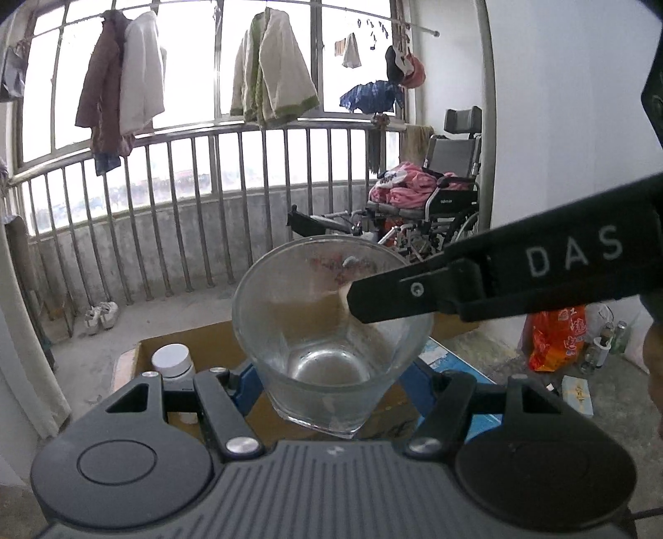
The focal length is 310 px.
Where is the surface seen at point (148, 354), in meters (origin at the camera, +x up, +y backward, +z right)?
(-0.103, -0.383, -0.270)

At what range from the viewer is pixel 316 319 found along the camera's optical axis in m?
0.153

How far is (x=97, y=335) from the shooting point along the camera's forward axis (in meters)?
1.425

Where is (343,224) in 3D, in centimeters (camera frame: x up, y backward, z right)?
(31.5, -164.3, 4.7)

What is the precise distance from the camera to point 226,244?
2.002 metres

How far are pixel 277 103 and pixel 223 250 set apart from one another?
1.099 metres

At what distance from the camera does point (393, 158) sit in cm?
218.2

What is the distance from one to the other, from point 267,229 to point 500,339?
160.9 cm

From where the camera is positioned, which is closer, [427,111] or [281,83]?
[281,83]

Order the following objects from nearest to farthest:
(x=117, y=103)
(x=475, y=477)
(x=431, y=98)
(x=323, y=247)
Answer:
(x=475, y=477) → (x=323, y=247) → (x=117, y=103) → (x=431, y=98)

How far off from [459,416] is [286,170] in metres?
2.074

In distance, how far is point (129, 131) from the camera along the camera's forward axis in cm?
103.1

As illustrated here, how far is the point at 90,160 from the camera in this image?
1.377 m

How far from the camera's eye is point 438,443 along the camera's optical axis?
6.1 cm

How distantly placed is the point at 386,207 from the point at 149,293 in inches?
65.14

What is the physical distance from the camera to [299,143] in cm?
190.5

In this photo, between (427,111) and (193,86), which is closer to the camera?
(193,86)

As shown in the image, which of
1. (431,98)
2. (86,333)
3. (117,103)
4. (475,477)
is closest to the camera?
(475,477)

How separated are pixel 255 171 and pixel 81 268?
1.401m

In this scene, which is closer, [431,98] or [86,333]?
[86,333]

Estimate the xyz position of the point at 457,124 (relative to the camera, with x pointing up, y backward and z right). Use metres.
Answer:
(1.032, -1.699, 0.795)

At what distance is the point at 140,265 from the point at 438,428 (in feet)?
7.200

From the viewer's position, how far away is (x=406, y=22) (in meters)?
1.528
